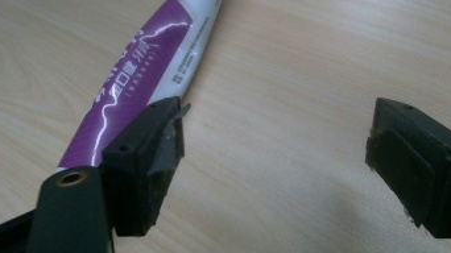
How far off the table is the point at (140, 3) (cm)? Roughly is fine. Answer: It's 0cm up.
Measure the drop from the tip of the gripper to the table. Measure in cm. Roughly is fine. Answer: The drop is 4cm.
